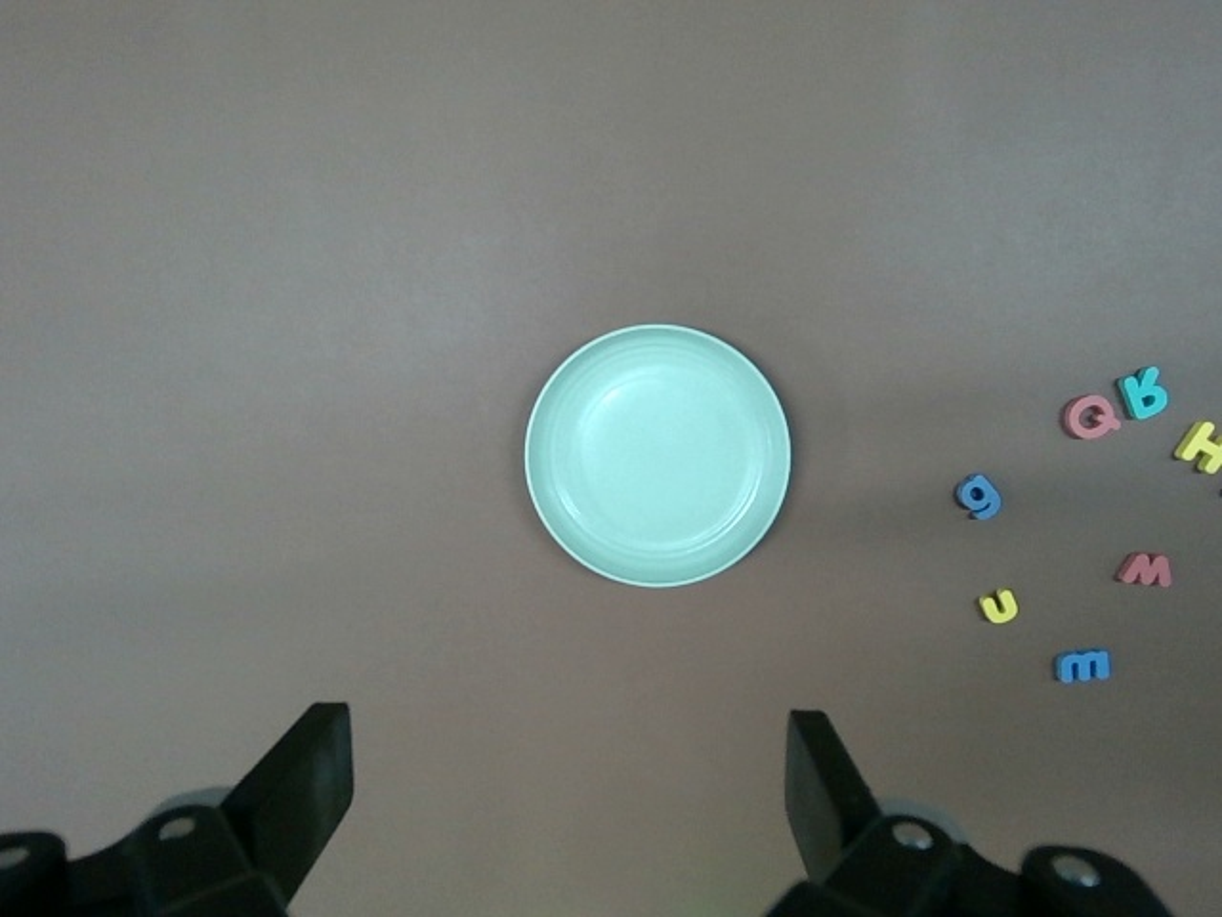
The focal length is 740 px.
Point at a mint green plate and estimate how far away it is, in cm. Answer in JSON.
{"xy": [655, 430], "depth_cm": 57.3}
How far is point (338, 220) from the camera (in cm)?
56.5
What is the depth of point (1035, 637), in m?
0.586
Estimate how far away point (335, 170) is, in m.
0.559
